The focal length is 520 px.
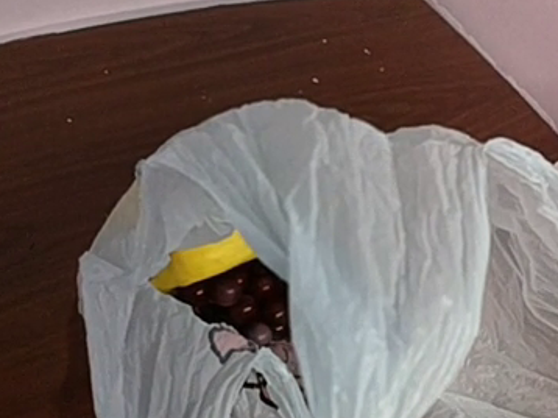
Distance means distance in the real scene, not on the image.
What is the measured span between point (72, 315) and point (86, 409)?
71mm

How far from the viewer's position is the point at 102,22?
1.835ft

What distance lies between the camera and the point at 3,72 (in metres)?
0.479

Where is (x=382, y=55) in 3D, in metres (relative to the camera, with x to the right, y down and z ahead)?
(0.136, -0.204, 0.666)

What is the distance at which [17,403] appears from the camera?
1.043 ft

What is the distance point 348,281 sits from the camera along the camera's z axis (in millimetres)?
106

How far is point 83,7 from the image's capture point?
54.9cm

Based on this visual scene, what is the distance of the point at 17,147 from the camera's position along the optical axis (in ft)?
1.426

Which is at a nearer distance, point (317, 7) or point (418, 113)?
point (418, 113)

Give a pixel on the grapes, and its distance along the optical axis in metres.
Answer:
[234, 295], 0.338 metres

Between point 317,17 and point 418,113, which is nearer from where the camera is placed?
point 418,113

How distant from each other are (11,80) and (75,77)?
0.067 m

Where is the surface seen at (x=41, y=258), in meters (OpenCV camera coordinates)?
(-0.187, 0.039, 0.384)

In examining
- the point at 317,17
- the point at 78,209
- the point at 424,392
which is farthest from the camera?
the point at 317,17

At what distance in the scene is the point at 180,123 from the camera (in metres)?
0.502

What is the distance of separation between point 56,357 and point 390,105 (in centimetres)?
45.5

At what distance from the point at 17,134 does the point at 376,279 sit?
1.417 feet

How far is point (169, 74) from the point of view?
539 mm

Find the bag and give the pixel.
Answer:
(554, 311)
